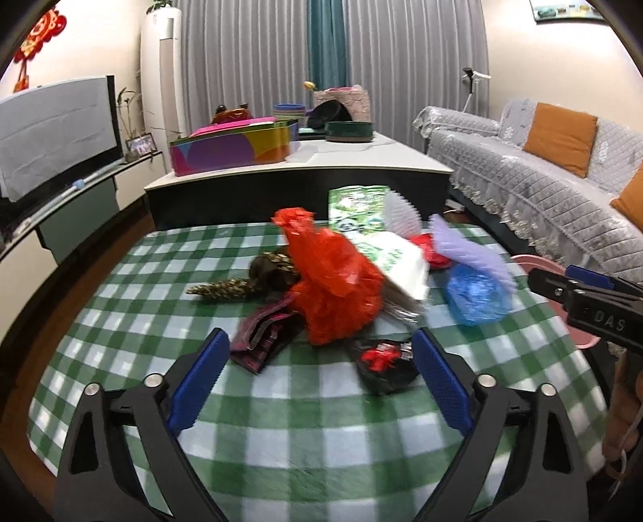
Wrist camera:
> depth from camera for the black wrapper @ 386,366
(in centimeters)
roughly 17.8 cm
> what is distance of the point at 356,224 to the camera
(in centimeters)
roughly 35.7 cm
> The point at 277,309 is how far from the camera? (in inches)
roughly 8.4 in
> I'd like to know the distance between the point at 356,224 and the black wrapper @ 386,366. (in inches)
roughly 8.9 in
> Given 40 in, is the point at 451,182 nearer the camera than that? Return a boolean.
false
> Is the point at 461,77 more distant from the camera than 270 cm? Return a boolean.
false
